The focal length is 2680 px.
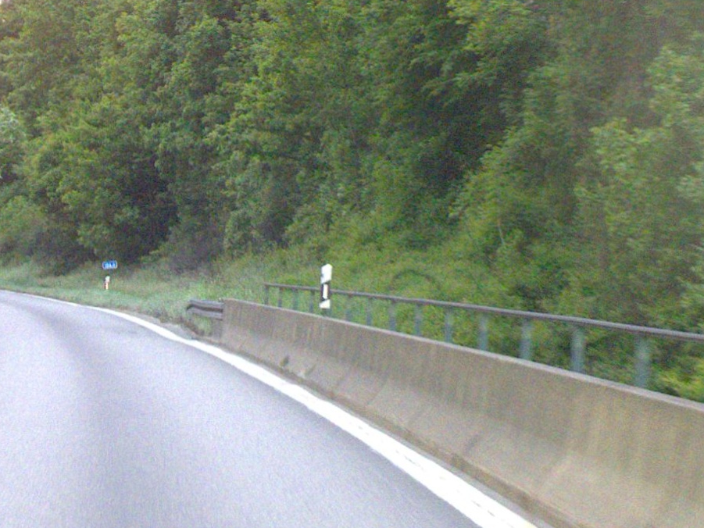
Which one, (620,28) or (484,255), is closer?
(620,28)

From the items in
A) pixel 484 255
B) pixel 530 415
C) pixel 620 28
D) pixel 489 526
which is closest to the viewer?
pixel 489 526

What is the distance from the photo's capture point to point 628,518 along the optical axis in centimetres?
1431

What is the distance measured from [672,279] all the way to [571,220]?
13.1m

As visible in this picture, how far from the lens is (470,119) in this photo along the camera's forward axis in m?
67.6

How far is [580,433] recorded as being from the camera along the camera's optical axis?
662 inches

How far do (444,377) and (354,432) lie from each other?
1.01m

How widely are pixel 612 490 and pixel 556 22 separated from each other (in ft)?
144

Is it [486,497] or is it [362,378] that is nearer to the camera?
[486,497]

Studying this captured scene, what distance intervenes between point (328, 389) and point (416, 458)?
9738 millimetres

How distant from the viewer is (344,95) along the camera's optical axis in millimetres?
73222

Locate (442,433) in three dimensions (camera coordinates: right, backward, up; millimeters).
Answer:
(746, -22063, -1379)

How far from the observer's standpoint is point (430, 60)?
66.1 metres

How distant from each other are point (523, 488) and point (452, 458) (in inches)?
86.9

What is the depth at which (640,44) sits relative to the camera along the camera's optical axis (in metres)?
47.5

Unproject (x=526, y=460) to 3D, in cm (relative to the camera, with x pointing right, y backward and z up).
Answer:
(116, -1792, -130)

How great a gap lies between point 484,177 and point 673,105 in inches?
494

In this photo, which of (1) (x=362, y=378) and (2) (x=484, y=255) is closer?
(1) (x=362, y=378)

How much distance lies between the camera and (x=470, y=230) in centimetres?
6627

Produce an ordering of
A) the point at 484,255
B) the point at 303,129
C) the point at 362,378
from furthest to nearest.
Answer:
the point at 303,129 > the point at 484,255 > the point at 362,378

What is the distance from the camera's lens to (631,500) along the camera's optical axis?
14488 mm

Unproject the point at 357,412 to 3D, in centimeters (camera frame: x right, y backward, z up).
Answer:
(5, -2558, -141)

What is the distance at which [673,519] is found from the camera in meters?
13.5
